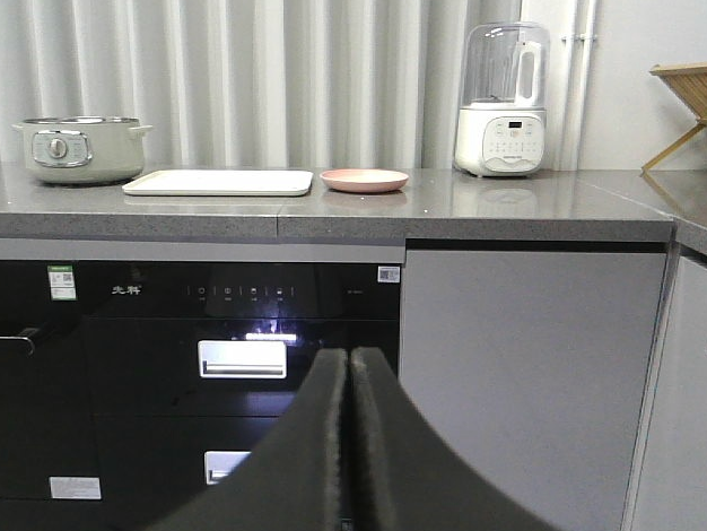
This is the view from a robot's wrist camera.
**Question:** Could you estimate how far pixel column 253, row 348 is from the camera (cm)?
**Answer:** 106.0cm

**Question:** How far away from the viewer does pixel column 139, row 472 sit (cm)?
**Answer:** 111.1cm

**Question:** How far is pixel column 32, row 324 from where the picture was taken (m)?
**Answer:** 1.021m

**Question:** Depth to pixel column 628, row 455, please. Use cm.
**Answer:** 112.1cm

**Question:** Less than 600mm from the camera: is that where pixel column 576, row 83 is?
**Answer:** no

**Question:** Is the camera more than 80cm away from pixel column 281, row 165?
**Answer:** yes

